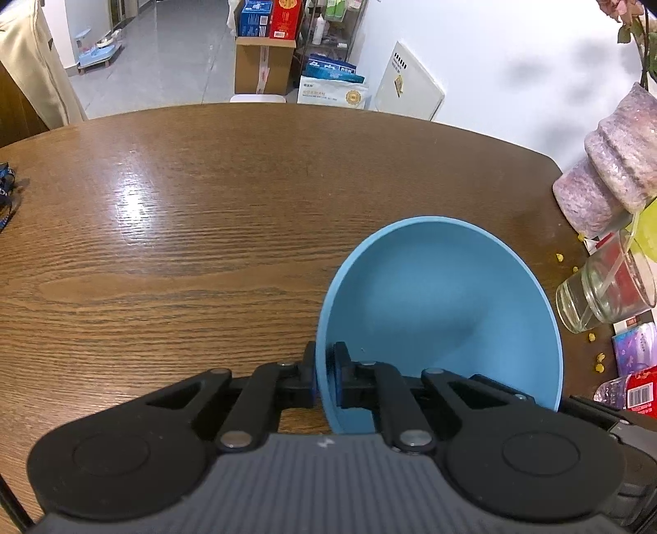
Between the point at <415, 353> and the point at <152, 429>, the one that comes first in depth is the point at <152, 429>.
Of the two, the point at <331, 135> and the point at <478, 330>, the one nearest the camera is the point at <478, 330>.
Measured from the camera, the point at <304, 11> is 1.110 m away.
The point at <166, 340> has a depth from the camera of 0.183 m.
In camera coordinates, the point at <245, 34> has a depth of 1.161 m.
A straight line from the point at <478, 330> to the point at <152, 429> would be 0.203 m long.
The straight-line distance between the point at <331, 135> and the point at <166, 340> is 0.254 m.
